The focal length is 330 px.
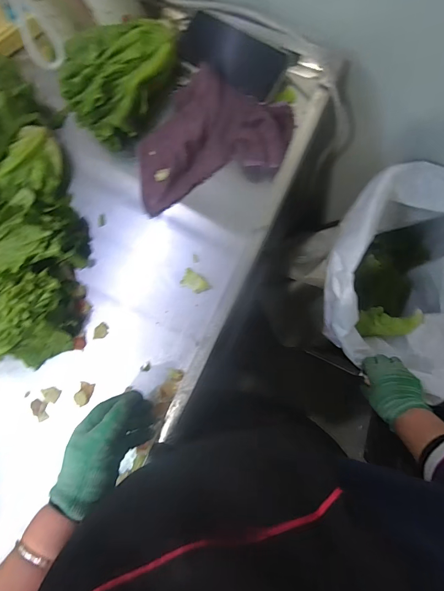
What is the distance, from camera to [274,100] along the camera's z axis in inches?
18.48

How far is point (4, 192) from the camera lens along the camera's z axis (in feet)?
1.407

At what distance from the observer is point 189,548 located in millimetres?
201

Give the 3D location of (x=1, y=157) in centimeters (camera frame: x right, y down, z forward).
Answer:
(-29.8, -18.8, 45.1)

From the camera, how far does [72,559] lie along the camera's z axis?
255mm

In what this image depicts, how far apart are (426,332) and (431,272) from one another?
0.152m

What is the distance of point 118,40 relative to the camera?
43.7cm

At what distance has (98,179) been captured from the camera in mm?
1296

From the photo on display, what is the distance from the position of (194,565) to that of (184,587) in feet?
0.037

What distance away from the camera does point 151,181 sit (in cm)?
47.9

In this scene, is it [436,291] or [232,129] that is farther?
[436,291]

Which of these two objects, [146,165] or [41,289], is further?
[146,165]

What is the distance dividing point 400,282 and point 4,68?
0.883 m

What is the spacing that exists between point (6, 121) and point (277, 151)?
1.193 ft

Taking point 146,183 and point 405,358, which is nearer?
point 146,183

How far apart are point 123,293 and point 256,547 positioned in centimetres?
131.7

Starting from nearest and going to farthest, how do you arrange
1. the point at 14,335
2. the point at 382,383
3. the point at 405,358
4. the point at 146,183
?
1. the point at 14,335
2. the point at 146,183
3. the point at 382,383
4. the point at 405,358

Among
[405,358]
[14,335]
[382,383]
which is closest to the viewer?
[14,335]

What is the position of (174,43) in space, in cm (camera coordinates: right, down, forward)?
(-6.4, -34.5, 45.6)

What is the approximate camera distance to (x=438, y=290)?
68.7 centimetres

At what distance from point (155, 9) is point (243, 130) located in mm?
278

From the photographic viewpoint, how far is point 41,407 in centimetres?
46.7

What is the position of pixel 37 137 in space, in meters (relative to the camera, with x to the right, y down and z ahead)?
(-0.253, -0.217, 0.458)
